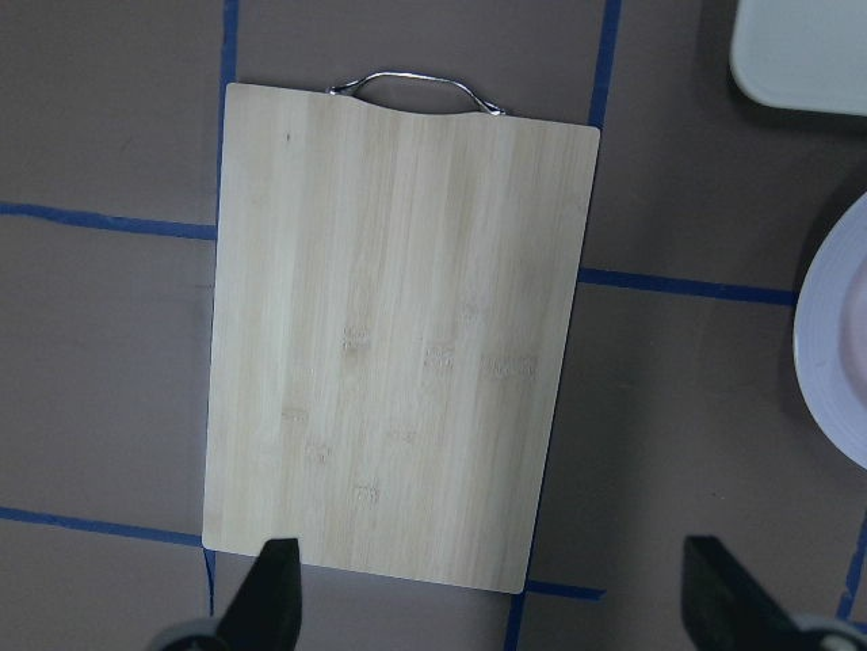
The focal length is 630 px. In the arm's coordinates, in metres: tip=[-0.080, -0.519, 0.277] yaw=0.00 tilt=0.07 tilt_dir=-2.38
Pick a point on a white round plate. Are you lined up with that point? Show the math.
White round plate: pixel (832, 304)
Spot straight below the gripper: (478, 347)
Offset right in the picture ≈ 0.221 m
Offset up in the picture ≈ 0.031 m
Picture right, in the arm's axes = (cos(yaw), sin(yaw)) = (cos(0.00), sin(0.00)) = (1.000, 0.000)
Picture up, in the arm's axes = (-sin(yaw), cos(yaw)) = (0.000, 1.000)
Move = offset right × picture right + offset up × picture up = 0.221 × (1.000, 0.000) + 0.031 × (0.000, 1.000) = (0.221, 0.031) m
Goal = tip + move = (-0.080, -0.519) + (0.221, 0.031) = (0.141, -0.488) m
Distance to move = √(0.221² + 0.031²) = 0.223 m
Lined up (within 0.02 m)? 0.223 ≥ 0.02, so no
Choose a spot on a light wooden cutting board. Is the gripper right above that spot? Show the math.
Light wooden cutting board: pixel (398, 250)
Spot straight below the gripper: (478, 347)
Offset right in the picture ≈ -0.053 m
Offset up in the picture ≈ 0.068 m
Picture right, in the arm's axes = (cos(yaw), sin(yaw)) = (cos(0.00), sin(0.00)) = (1.000, 0.000)
Picture up, in the arm's axes = (-sin(yaw), cos(yaw)) = (0.000, 1.000)
Move = offset right × picture right + offset up × picture up = -0.053 × (1.000, 0.000) + 0.068 × (0.000, 1.000) = (-0.053, 0.068) m
Goal = tip + move = (-0.080, -0.519) + (-0.053, 0.068) = (-0.133, -0.451) m
Distance to move = √((-0.053)² + 0.068²) = 0.086 m
Lined up (within 0.02 m)? 0.086 ≥ 0.02, so no
